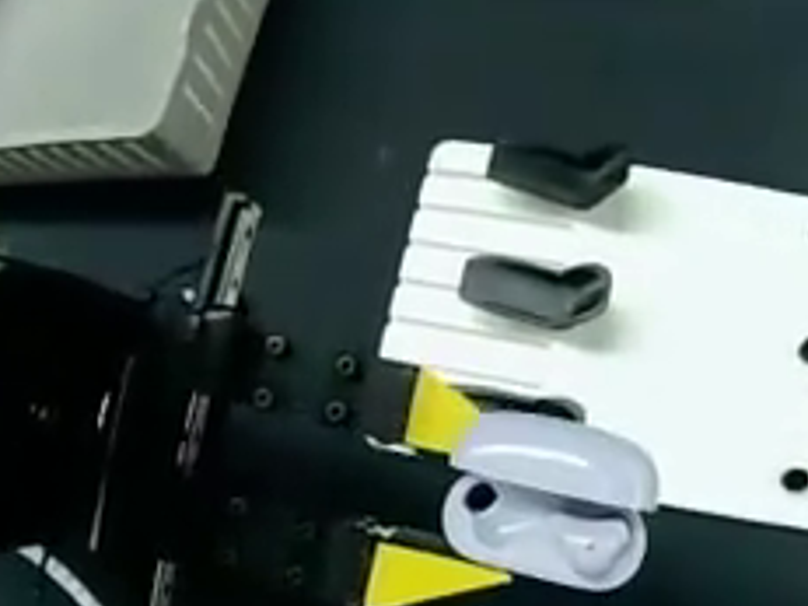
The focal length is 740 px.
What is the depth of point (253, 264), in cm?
38.5
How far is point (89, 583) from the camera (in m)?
0.358
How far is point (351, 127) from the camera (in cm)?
39.4
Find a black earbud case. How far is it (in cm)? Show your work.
Location: (533, 288)
Edge pixels: (459, 286), (608, 301)
Size in the image = √((608 - 459)² + (301 - 286)²) = 150 px
Actual size ≈ 6.7 cm
Depth = focal length · actual size / size in the image = 740 · 6.7 / 150 = 33.1 cm
